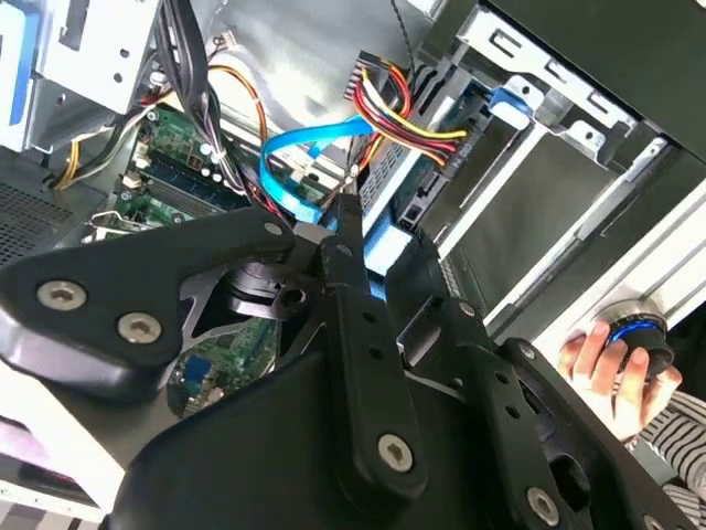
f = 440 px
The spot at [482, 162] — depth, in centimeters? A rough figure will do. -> Its depth is about 20 centimeters.
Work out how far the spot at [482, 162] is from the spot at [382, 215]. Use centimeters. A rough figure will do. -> About 5 centimeters.
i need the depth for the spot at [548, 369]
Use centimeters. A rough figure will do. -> The spot at [548, 369] sits about 11 centimeters away.
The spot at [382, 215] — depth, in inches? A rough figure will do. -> It's roughly 9 inches from the lens.
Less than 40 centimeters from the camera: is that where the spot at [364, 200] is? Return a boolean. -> True
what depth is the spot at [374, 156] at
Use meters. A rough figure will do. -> Its depth is about 0.27 meters.
